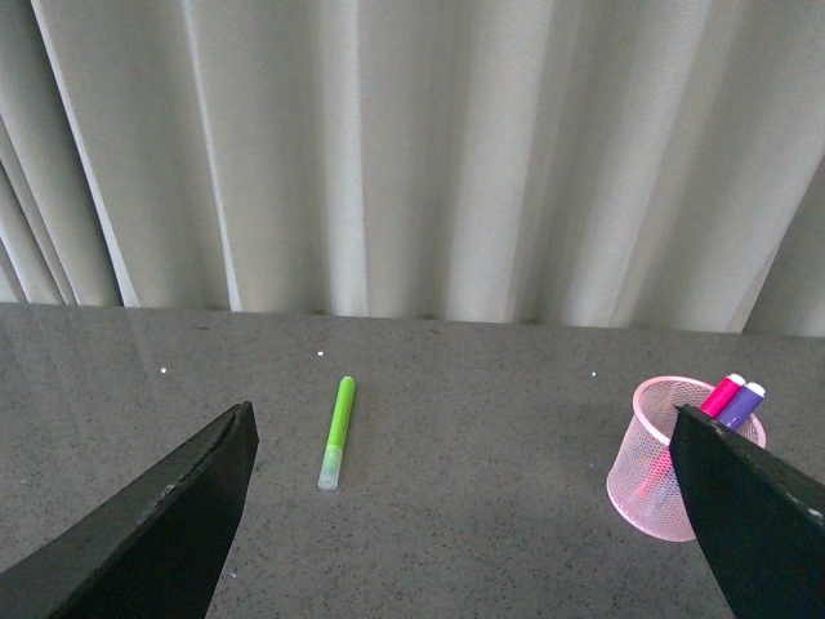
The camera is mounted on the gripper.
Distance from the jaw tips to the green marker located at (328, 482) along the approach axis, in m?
roughly 0.225 metres
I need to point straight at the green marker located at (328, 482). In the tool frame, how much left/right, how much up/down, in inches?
3.1 inches left; 10.4 inches down
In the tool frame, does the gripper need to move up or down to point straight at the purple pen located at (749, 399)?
down
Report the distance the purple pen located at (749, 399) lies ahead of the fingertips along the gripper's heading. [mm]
roughly 191 millimetres
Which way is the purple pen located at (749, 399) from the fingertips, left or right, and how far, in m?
0.218 metres right
